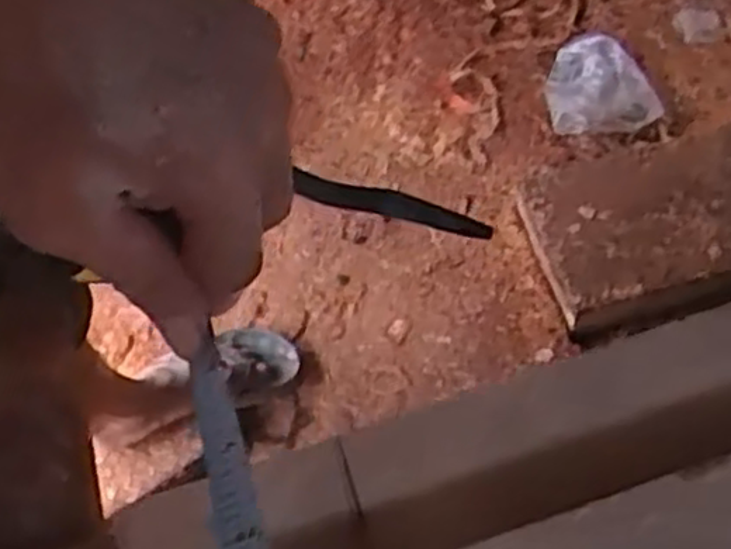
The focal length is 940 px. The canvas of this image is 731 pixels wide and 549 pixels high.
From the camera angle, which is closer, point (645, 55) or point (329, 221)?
point (329, 221)

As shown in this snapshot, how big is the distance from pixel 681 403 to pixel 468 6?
1343 mm

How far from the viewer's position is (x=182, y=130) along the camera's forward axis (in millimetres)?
232

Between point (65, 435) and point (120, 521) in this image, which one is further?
point (65, 435)

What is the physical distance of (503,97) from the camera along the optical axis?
4.661 ft

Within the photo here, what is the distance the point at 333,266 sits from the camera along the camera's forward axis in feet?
4.374

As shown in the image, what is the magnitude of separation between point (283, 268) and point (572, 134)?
1.531 ft

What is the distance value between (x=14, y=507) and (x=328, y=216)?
96.9 cm

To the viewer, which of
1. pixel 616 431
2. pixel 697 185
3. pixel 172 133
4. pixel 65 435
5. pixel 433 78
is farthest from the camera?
pixel 433 78

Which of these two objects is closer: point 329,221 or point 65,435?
point 65,435

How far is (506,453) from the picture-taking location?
0.274 meters

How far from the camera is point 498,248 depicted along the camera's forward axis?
53.16 inches

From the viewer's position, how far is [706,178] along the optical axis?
1.243 metres

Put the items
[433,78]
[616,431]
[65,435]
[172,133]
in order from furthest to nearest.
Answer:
[433,78] > [65,435] > [616,431] > [172,133]

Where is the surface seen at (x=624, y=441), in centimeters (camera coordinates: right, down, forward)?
(7.5, 4.8, 27.0)

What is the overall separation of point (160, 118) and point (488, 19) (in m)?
1.374

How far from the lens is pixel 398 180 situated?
4.585 feet

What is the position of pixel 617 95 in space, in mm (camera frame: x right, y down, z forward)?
(374, -266, 1381)

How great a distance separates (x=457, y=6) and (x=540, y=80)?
8.36 inches

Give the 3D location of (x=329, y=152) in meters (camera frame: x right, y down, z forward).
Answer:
(-0.053, -0.180, 1.389)

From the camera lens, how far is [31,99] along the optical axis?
0.222 meters

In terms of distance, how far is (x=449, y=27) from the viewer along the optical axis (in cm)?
148.6

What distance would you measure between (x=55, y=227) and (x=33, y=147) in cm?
2.3
